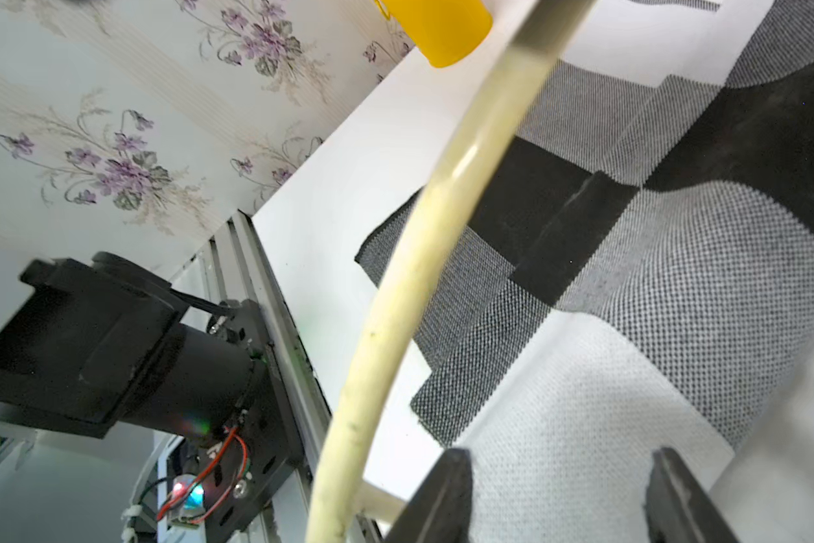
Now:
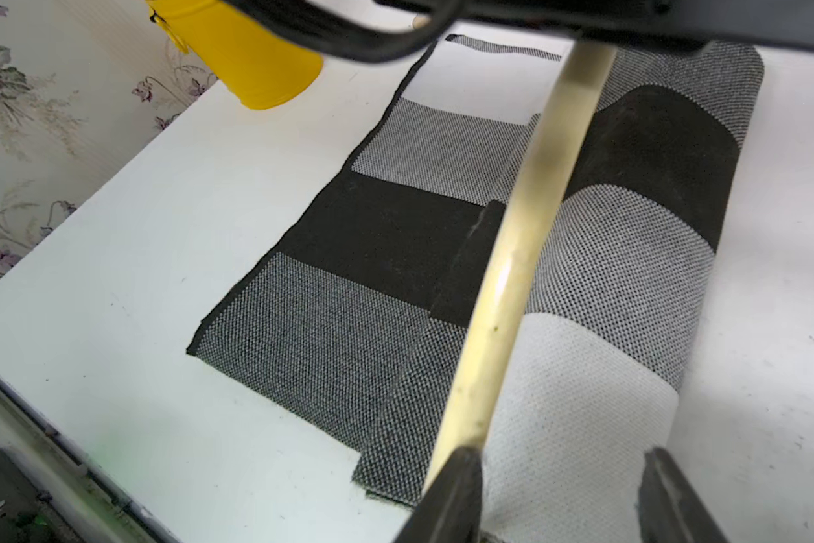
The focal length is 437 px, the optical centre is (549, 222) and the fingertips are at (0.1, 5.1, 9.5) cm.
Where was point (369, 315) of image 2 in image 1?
[474, 262]
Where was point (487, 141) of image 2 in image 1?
[616, 105]
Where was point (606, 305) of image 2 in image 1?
[660, 318]
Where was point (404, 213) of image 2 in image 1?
[525, 170]
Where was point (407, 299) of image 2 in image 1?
[506, 255]
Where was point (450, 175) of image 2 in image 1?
[572, 137]
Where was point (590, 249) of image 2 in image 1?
[664, 250]
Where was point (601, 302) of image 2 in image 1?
[654, 313]
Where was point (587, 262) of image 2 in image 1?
[654, 265]
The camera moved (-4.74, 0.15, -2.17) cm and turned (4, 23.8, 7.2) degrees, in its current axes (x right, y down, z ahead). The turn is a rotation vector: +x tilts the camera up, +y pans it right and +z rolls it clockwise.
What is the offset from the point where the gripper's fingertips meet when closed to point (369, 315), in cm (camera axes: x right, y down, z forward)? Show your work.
Match in image 1: (474, 262)
Lens distortion: small
With the camera's turn undone = (474, 262) rotated by (-4, -23.8, -7.2) degrees = (267, 327)
Parallax in x = 267 − 369 = -102 px
Pixels from centre = 267 − 549 = -282 px
Depth = (focal length × move right − pixels from centre × move ahead) / parallax = (437 × (-4.74) − (-282) × (-2.17)) / (-102) = (-2071.38 − 611.94) / (-102) = -2683.32 / (-102) = 26.3 cm
Right of the camera ≈ -10.8 cm
Down from the camera ≈ 5.2 cm
From the fingertips = (right, down, depth) − fingertips = (-10.8, 5.2, 26.3) − (0.1, 5.1, 9.5) = (-10.9, 0.1, 16.8) cm
If I closed now, would that point be between the fingertips? no
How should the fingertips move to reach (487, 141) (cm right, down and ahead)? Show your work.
Match in image 1: (616, 105)
Lens distortion: small
With the camera's turn undone = (616, 105) rotated by (-4, -23.8, -7.2) degrees = (418, 139)
Parallax in x = 418 − 487 = -69 px
Pixels from centre = 418 − 549 = -131 px
Depth = (focal length × move right − pixels from centre × move ahead) / parallax = (437 × (-4.74) − (-131) × (-2.17)) / (-69) = (-2071.38 − 284.27) / (-69) = -2355.65 / (-69) = 34.1 cm
Right of the camera ≈ -4.8 cm
Down from the camera ≈ -5.9 cm
From the fingertips = (right, down, depth) − fingertips = (-4.8, -5.9, 34.1) − (0.1, 5.1, 9.5) = (-4.9, -11.0, 24.6) cm
If I closed now, would that point be between the fingertips? no
